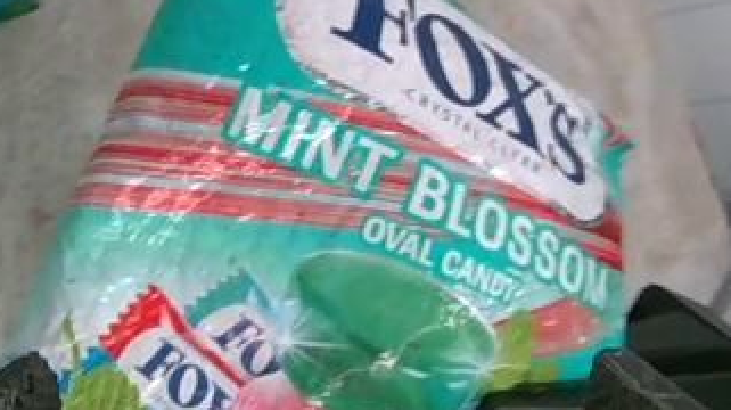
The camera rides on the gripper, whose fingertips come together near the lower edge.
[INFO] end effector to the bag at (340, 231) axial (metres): 0.061
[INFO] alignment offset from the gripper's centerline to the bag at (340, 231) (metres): right 0.004, then down 0.022
